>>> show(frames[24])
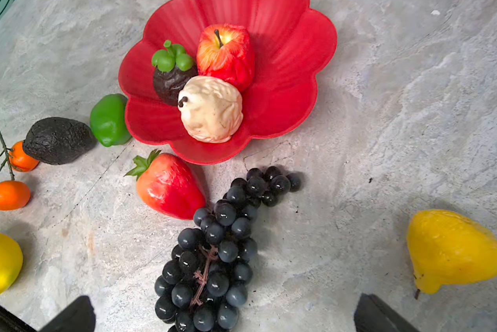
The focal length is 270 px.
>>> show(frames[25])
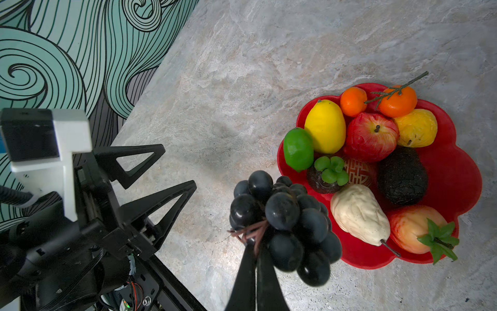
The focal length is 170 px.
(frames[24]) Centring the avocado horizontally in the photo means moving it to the right.
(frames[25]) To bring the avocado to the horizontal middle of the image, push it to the left.
